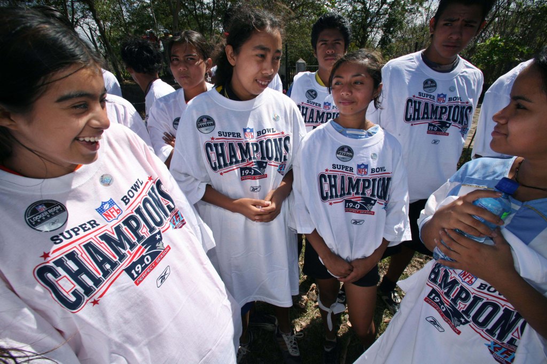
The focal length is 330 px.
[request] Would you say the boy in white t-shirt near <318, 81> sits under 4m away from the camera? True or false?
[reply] true
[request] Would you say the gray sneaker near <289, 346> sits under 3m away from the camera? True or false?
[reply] true
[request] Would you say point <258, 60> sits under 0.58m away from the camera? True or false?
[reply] false
